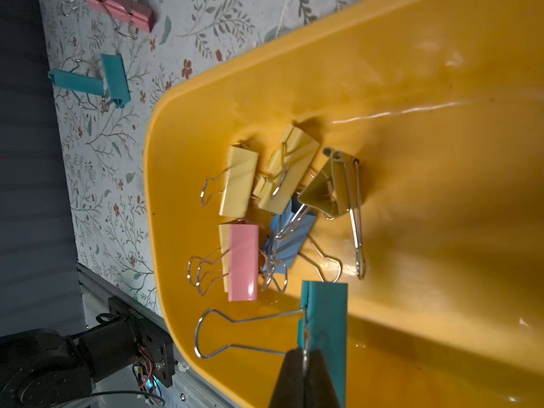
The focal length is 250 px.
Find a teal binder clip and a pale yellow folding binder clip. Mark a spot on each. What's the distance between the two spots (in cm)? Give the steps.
Teal binder clip: at (116, 81), depth ≈ 30.4 cm
Pale yellow folding binder clip: at (291, 159), depth ≈ 15.8 cm
Gap in the image plane ≈ 25.0 cm
Depth gap = 30.4 - 15.8 = 14.6 cm
Total distance = √(gap in the image plane² + depth gap²) = √(25.0² + 14.6²) = 29.0 cm
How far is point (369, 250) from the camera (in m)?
0.15
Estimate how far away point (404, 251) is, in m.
0.14
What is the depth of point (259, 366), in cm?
16.4
